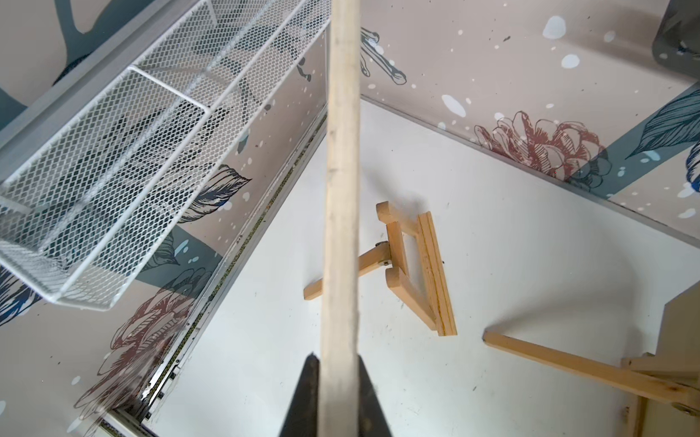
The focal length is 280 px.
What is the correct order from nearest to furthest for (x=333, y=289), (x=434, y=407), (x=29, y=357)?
(x=333, y=289)
(x=29, y=357)
(x=434, y=407)

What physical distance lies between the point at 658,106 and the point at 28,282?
75.8 centimetres

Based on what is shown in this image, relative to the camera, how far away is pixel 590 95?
19.58 inches

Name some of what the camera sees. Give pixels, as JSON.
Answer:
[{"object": "board", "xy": [339, 178]}, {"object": "mesh basket", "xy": [103, 169]}]

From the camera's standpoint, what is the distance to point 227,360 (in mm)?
461

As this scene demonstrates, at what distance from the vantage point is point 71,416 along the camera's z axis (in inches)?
14.12

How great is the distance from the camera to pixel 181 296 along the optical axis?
0.483m

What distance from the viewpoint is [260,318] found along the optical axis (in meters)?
0.487

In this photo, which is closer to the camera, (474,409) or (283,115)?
(474,409)

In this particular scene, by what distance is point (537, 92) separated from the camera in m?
0.527

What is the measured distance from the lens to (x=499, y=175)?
0.621m

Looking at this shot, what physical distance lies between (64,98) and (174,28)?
96 mm

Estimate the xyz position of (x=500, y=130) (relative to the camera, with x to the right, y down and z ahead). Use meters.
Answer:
(0.315, -0.176, 0.620)

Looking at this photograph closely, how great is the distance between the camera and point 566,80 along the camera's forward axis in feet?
1.618

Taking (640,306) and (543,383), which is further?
(640,306)

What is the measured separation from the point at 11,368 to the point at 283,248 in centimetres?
34.9

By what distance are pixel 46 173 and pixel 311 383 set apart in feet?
0.758

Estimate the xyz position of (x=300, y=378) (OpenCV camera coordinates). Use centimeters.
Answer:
(-1.4, 4.3, 8.3)
